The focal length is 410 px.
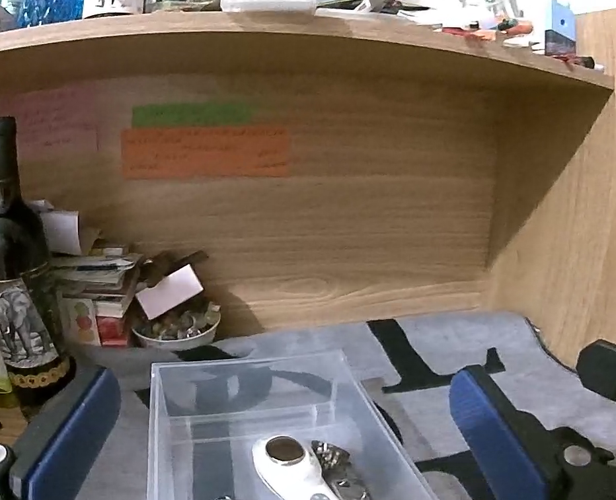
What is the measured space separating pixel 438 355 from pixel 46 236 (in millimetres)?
457

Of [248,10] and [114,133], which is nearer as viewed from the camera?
[248,10]

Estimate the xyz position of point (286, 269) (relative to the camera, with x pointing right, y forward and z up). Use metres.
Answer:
(-0.028, 0.532, -0.025)

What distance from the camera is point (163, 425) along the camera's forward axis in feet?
0.89

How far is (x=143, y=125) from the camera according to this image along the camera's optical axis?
1.431ft

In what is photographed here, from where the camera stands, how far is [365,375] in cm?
43.2

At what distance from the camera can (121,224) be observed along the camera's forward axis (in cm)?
46.4

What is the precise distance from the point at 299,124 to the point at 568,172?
0.34 meters

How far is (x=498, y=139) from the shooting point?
1.790 ft

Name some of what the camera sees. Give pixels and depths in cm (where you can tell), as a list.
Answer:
- clear rectangular plastic bin (180, 489)
- tall dark wine bottle (12, 250): 27.0 cm

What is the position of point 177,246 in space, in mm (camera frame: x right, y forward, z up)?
(-163, 489, 5)

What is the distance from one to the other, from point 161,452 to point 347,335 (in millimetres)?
312

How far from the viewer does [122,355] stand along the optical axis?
0.39m

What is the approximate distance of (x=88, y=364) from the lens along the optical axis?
0.36m

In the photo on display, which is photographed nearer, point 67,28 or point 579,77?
point 67,28

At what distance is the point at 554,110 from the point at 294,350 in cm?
44.6

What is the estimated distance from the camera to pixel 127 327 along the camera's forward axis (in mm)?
410

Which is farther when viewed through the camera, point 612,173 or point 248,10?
point 612,173
